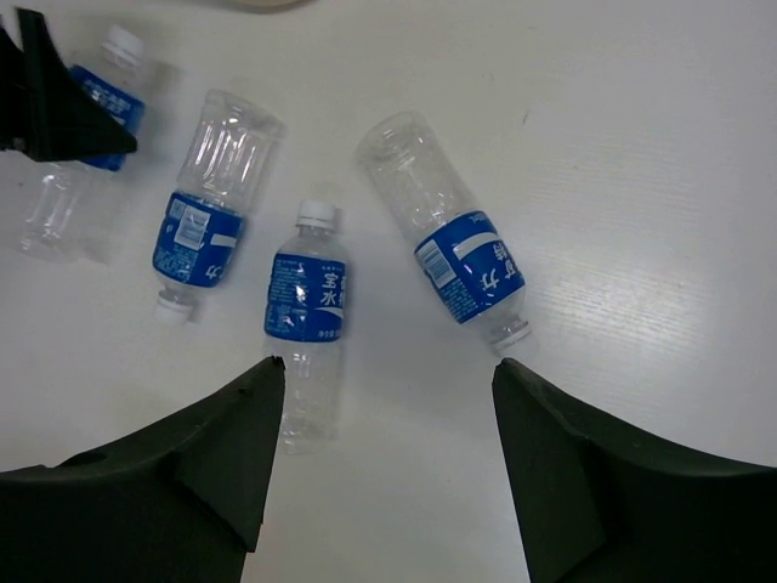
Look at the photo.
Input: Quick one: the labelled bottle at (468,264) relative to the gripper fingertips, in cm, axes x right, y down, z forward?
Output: (5.3, -4.5, 19.1)
